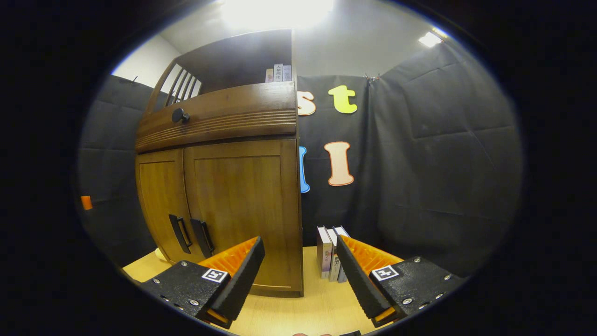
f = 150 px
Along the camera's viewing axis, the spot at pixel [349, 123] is nine hundred two millimetres out.
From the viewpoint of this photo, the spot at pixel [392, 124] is six hundred eighty-five millimetres away.
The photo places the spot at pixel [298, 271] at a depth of three hundred eighteen millimetres.
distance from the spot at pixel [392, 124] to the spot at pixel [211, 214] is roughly nine hundred thirty-six millimetres
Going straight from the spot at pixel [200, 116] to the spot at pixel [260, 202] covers two hundred seventy-six millimetres.
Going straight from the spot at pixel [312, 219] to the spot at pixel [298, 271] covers six hundred thirty-one millimetres.
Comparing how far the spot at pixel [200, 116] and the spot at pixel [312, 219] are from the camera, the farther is the spot at pixel [312, 219].
